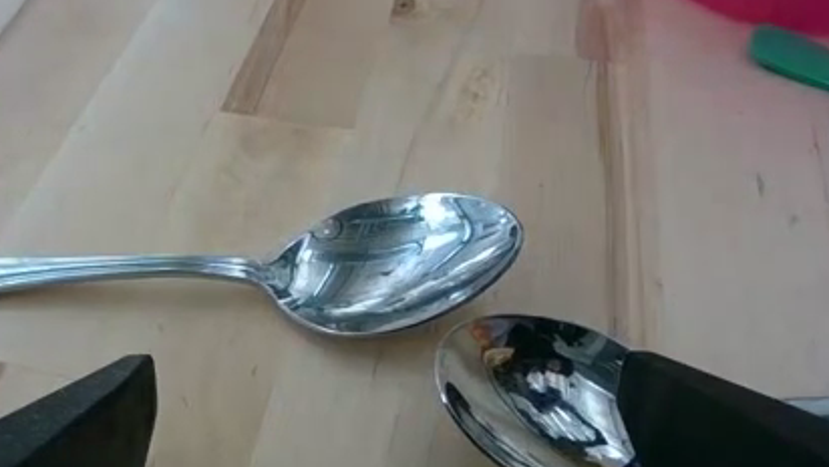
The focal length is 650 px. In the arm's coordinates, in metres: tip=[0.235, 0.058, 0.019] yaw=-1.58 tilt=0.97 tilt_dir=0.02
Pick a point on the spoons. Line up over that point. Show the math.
Spoons: pixel (383, 264)
Going straight down, the gripper lands at: (384, 456)
Error right in the image ≈ 0.002 m
Error up in the image ≈ 0.041 m
Image right, in the arm's axes = (cos(yaw), sin(yaw)) = (cos(-1.58), sin(-1.58)) = (-0.009, -1.000)
Image up, in the arm's axes = (-sin(yaw), cos(yaw)) = (1.000, -0.009)
Move = error right × image right + error up × image up = 0.002 × (-0.009, -1.000) + 0.041 × (1.000, -0.009) = (0.041, -0.002) m
Target = tip + move = (0.235, 0.058) + (0.041, -0.002) = (0.276, 0.056) m
Length of the move = √(0.041² + (-0.002)²) = 0.041 m
Already lined up (within 0.02 m)? 0.041 ≥ 0.02, so no
